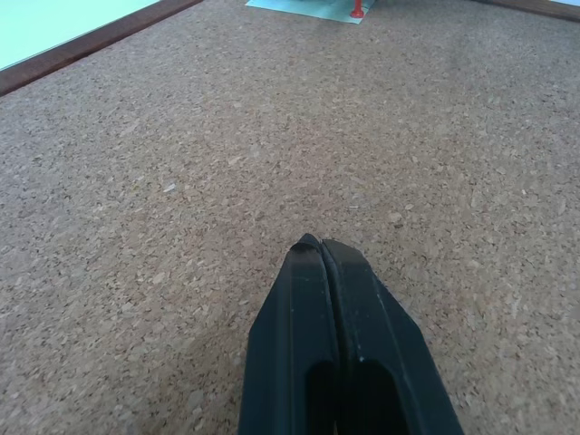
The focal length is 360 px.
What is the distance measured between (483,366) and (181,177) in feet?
0.363

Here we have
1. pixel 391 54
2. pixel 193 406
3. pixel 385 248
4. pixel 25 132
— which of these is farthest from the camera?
pixel 391 54

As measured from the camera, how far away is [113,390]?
0.086 metres

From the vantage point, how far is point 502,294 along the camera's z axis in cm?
10.3

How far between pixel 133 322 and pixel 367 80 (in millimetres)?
143

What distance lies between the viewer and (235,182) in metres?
0.129

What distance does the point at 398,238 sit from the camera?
0.374ft

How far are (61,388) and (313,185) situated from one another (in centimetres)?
9.3

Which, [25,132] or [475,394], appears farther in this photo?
[25,132]

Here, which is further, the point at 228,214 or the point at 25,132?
the point at 25,132

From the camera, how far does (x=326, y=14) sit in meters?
0.216

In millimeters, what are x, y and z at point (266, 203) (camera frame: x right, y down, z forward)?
(-8, -6, 122)

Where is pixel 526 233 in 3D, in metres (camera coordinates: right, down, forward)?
(0.077, 0.004, 0.116)

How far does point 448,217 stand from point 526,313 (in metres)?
0.036

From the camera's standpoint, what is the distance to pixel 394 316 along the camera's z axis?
68 millimetres

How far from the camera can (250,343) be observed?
71mm

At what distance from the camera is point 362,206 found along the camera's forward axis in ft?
0.400

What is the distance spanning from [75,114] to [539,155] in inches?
7.61

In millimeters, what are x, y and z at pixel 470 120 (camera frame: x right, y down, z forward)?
(77, -42, 151)

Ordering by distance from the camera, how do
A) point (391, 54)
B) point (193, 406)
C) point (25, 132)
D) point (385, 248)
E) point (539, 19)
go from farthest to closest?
point (539, 19), point (391, 54), point (25, 132), point (385, 248), point (193, 406)

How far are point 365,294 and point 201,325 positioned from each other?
0.048 meters

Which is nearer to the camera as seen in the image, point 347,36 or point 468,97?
point 468,97

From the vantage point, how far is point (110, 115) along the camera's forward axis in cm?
15.4
